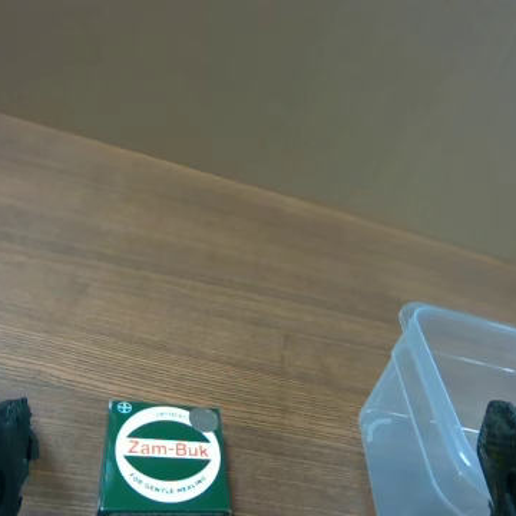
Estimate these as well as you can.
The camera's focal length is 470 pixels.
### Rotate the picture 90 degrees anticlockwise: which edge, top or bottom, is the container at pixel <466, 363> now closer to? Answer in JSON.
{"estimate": "top"}

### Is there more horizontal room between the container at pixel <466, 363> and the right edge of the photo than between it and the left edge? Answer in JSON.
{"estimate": "no"}

